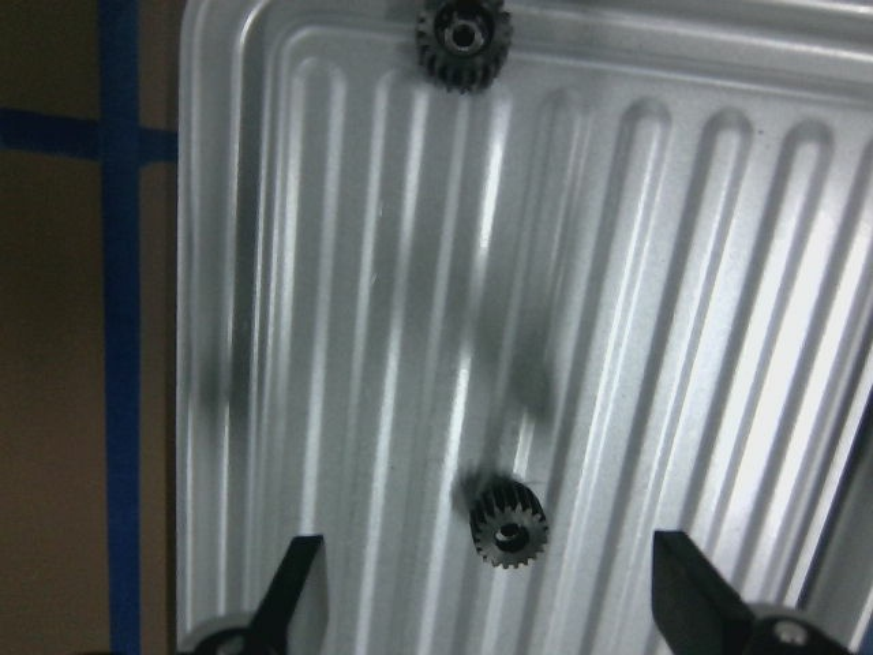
(1) sideways offset the small black bearing gear located at <461, 34> vs gripper
In cm, please.
Solution: left: 0.7
(2) distance from camera to the small black bearing gear located at <461, 34>? In cm, please. Just the number.
Solution: 14.3
